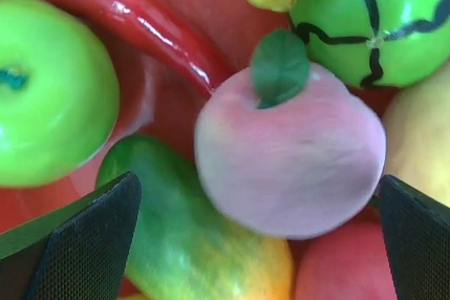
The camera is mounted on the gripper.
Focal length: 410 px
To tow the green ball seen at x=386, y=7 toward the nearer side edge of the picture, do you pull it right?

Yes.

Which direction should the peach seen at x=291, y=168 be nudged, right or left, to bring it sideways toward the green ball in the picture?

Right.

